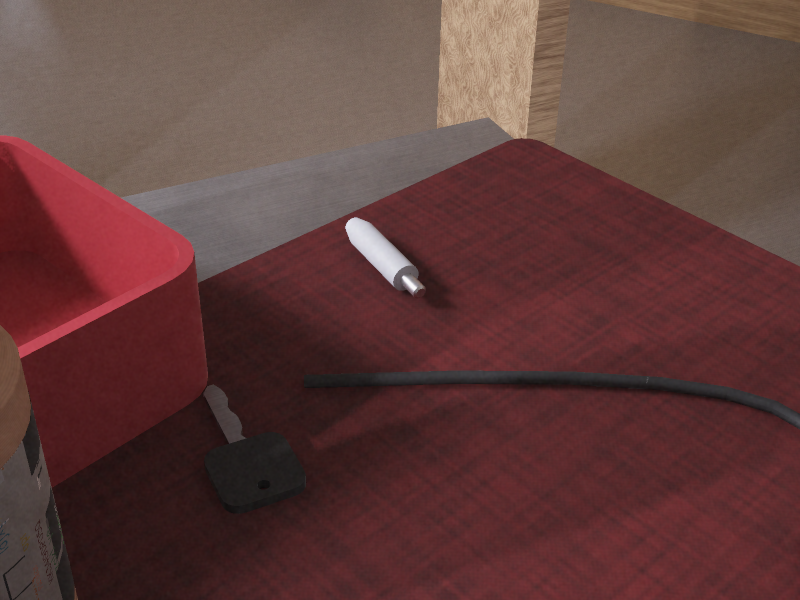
**Question:** Tell me which of the key at 249,462 and the point at 213,325 is more distant from the lens.
**Answer:** point at 213,325

**Question:** Are the camera and the point at 188,415 separated by more than 31 inches? Reply YES or NO.
**Answer:** NO

**Question:** Compare the depth of the point at 31,360 and the plug at 385,257. Which is farther?
**Answer:** plug at 385,257

**Question:** The point at 2,372 is how far from the camera in inches?
**Answer:** 9.4

**Question:** between the point at 321,141 and the point at 200,270 which is further from camera
**Answer:** point at 321,141

**Question:** What's the camera depth reading for the point at 178,400 in inches?
**Answer:** 14.4

